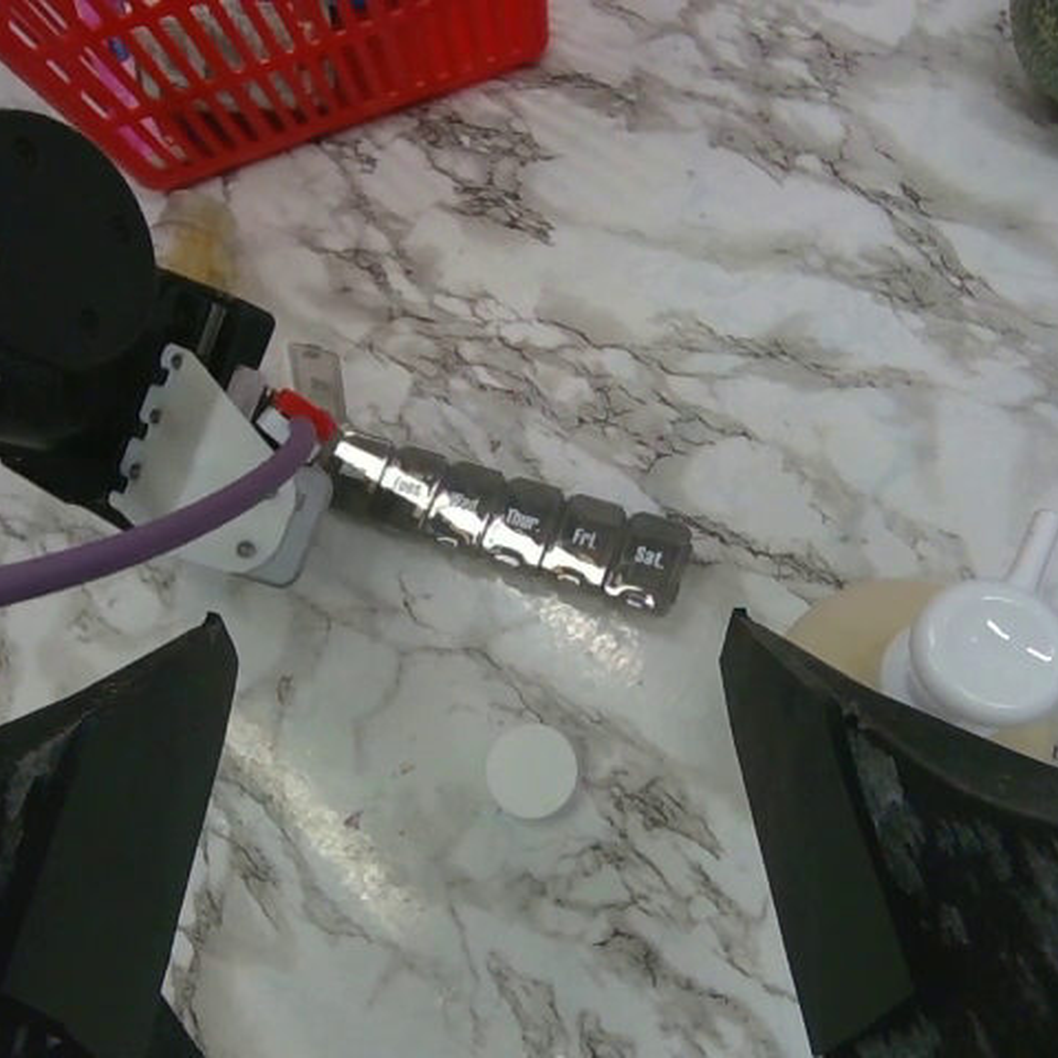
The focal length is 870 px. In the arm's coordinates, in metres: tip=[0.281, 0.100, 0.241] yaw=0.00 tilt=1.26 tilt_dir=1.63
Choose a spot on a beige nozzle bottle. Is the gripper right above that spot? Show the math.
Beige nozzle bottle: pixel (979, 649)
Where the gripper would land: (601, 783)
Error right in the image ≈ 0.093 m
Error up in the image ≈ 0.004 m
Image right, in the arm's axes = (cos(yaw), sin(yaw)) = (cos(0.00), sin(0.00)) = (1.000, 0.000)
Image up, in the arm's axes = (-sin(yaw), cos(yaw)) = (0.000, 1.000)
Move = error right * image right + error up * image up = 0.093 * (1.000, 0.000) + 0.004 * (0.000, 1.000) = (0.093, 0.004) m
Target = tip + move = (0.281, 0.100) + (0.093, 0.004) = (0.374, 0.104) m
Distance to move = sqrt(0.093^2 + 0.004^2) = 0.093 m
Lined up (within 0.02 m)? 0.093 >= 0.02, so no
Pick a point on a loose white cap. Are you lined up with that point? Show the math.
Loose white cap: pixel (532, 772)
Where the gripper would land: (601, 783)
Error right in the image ≈ -0.027 m
Error up in the image ≈ 0.004 m
Image right, in the arm's axes = (cos(yaw), sin(yaw)) = (cos(0.00), sin(0.00)) = (1.000, 0.000)
Image up, in the arm's axes = (-sin(yaw), cos(yaw)) = (0.000, 1.000)
Move = error right * image right + error up * image up = -0.027 * (1.000, 0.000) + 0.004 * (0.000, 1.000) = (-0.027, 0.004) m
Target = tip + move = (0.281, 0.100) + (-0.027, 0.004) = (0.254, 0.104) m
Distance to move = sqrt((-0.027)^2 + 0.004^2) = 0.027 m
Lined up (within 0.02 m)? 0.027 >= 0.02, so no
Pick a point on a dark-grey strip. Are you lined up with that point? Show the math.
Dark-grey strip: pixel (505, 532)
Where the gripper would land: (601, 783)
Error right in the image ≈ -0.034 m
Error up in the image ≈ 0.105 m
Image right, in the arm's axes = (cos(yaw), sin(yaw)) = (cos(0.00), sin(0.00)) = (1.000, 0.000)
Image up, in the arm's axes = (-sin(yaw), cos(yaw)) = (0.000, 1.000)
Move = error right * image right + error up * image up = -0.034 * (1.000, 0.000) + 0.105 * (0.000, 1.000) = (-0.034, 0.105) m
Target = tip + move = (0.281, 0.100) + (-0.034, 0.105) = (0.247, 0.205) m
Distance to move = sqrt((-0.034)^2 + 0.105^2) = 0.110 m
Lined up (within 0.02 m)? 0.110 >= 0.02, so no
